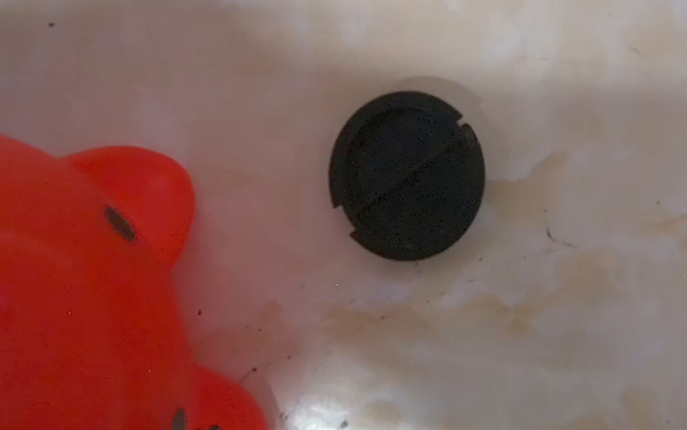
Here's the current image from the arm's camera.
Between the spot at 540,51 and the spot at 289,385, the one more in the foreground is the spot at 540,51.
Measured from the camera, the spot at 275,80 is 14.1cm away.
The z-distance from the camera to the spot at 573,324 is 11.9cm.
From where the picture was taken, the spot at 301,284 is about 14.2cm away.
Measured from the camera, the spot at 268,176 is 14.3cm away.
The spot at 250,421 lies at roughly 14.0cm from the camera.
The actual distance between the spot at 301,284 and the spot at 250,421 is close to 3.2cm.
